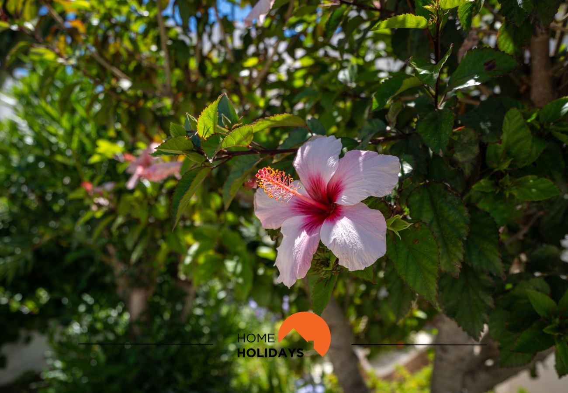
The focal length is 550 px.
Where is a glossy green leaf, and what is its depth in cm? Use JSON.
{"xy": [416, 259], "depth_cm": 43.6}
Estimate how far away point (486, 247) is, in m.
0.503
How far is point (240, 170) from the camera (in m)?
0.518
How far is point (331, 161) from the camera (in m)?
0.452
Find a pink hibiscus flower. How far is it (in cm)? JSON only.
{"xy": [326, 205], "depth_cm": 46.6}
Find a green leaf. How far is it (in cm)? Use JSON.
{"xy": [442, 221], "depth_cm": 47.0}
